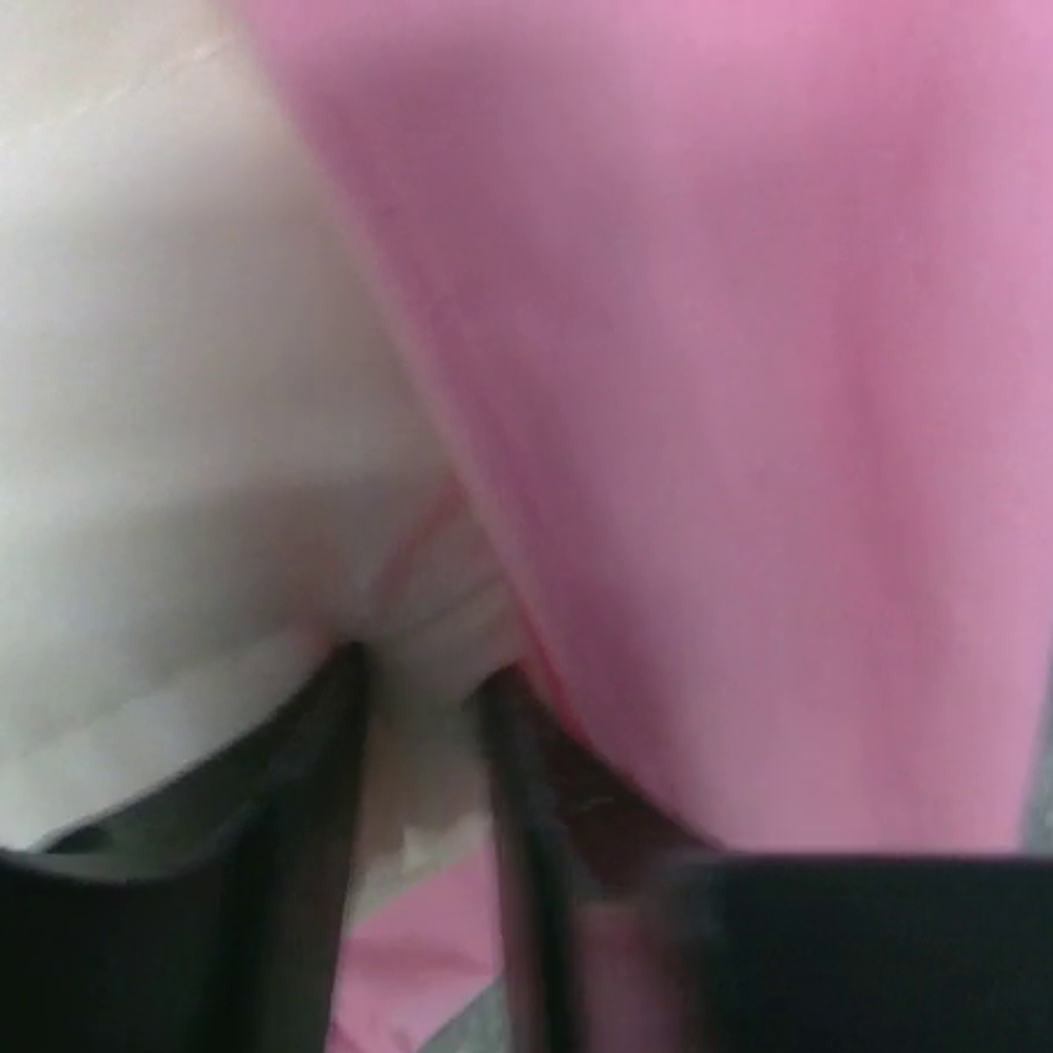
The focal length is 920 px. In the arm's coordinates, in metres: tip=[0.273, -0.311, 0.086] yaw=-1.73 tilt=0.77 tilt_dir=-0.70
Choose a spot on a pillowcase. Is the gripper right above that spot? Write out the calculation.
Pillowcase: at (770, 399)
Going straight down, the gripper lands at: (424, 677)
Offset right in the picture ≈ 0.061 m
Offset up in the picture ≈ 0.045 m
Picture right, in the arm's axes = (cos(yaw), sin(yaw)) = (cos(-1.73), sin(-1.73)) = (-0.159, -0.987)
Picture up, in the arm's axes = (-sin(yaw), cos(yaw)) = (0.987, -0.159)
Move = offset right · picture right + offset up · picture up = 0.061 · (-0.159, -0.987) + 0.045 · (0.987, -0.159) = (0.035, -0.067) m
Target = tip + move = (0.273, -0.311) + (0.035, -0.067) = (0.308, -0.378) m
Length of the move = √(0.035² + (-0.067)²) = 0.076 m
Lined up (within 0.02 m)? 0.076 ≥ 0.02, so no
